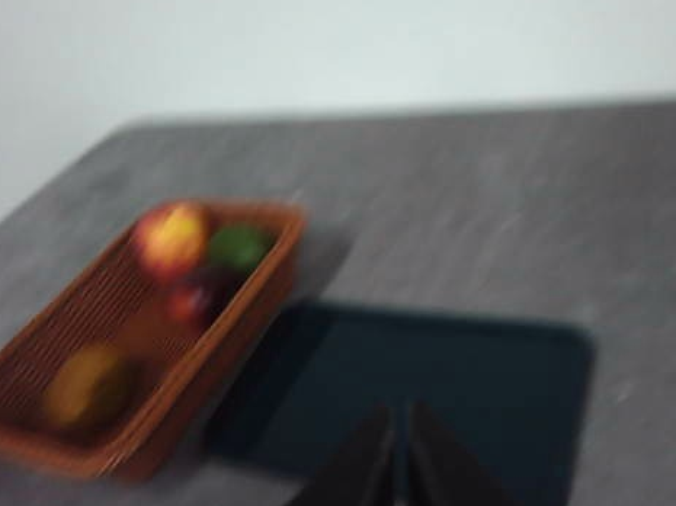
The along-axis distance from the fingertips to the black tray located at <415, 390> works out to 309 mm.
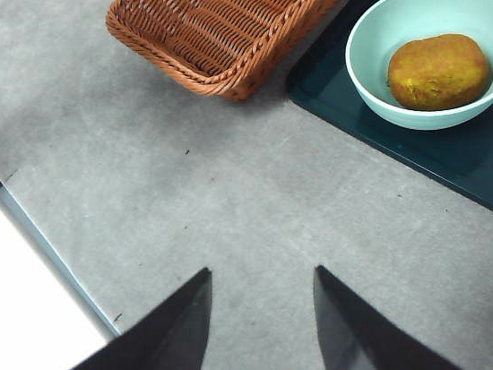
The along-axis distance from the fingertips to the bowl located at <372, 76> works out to 237 mm.
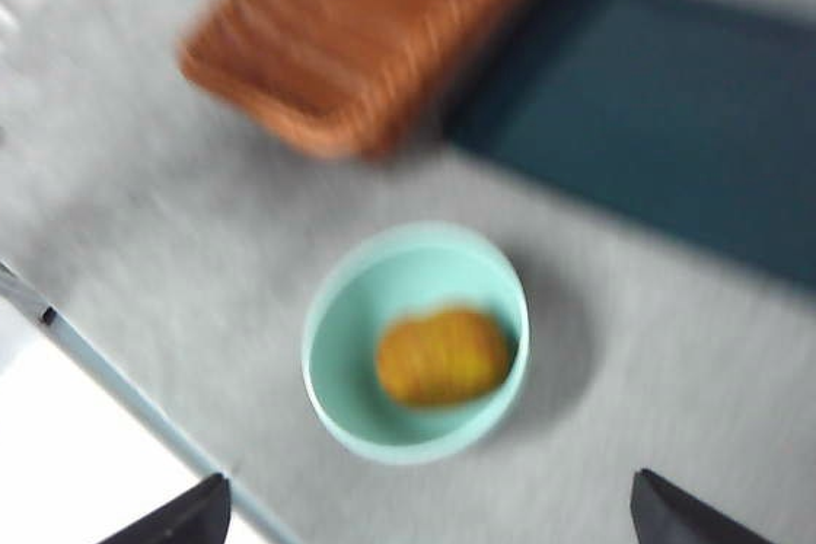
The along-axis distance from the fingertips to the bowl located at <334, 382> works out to 211 mm.
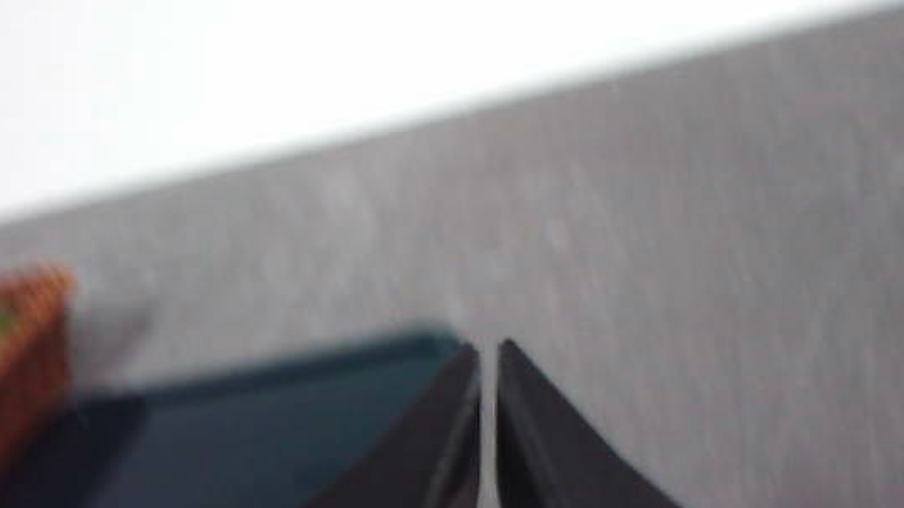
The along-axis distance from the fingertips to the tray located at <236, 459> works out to 204 mm.
